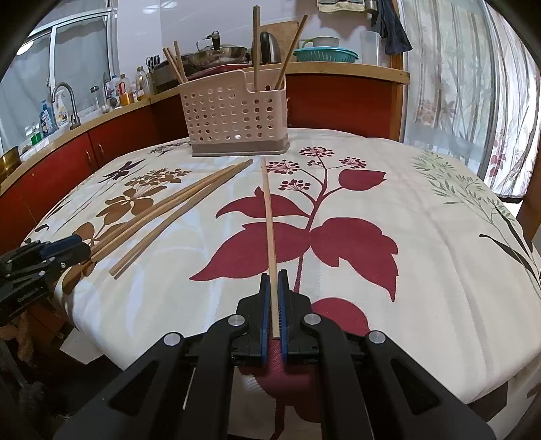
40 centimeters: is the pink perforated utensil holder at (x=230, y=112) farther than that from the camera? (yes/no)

No.

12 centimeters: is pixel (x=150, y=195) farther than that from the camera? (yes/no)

Yes.

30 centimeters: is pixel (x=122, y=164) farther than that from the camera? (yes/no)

Yes.

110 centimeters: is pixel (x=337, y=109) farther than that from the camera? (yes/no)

No.

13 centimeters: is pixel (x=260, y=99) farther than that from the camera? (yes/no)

Yes.

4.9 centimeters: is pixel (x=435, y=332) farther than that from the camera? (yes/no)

Yes.

